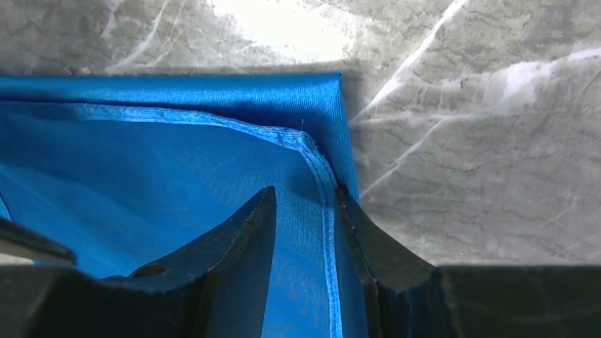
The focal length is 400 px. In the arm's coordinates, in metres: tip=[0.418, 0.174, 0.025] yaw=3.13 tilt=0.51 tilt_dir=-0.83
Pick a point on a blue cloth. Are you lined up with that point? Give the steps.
Blue cloth: pixel (121, 169)
Where the gripper would land: (305, 195)
Error right in the image ~ -0.096 m
Error up in the image ~ -0.011 m (measured in the arm's xy plane; from this camera angle, the point appears above the landing spot)
Image right, in the arm's axes = (cos(yaw), sin(yaw)) = (cos(3.13), sin(3.13)) = (-1.000, 0.012)
Image up, in the arm's axes = (-sin(yaw), cos(yaw)) = (-0.012, -1.000)
Move = error right * image right + error up * image up = -0.096 * (-1.000, 0.012) + (-0.011) * (-0.012, -1.000) = (0.096, 0.010) m
New position = tip + move = (0.418, 0.174) + (0.096, 0.010) = (0.514, 0.184) m
Length of the move = sqrt(0.096**2 + 0.010**2) = 0.097 m
Lined up (within 0.02 m)? 0.097 >= 0.02, so no
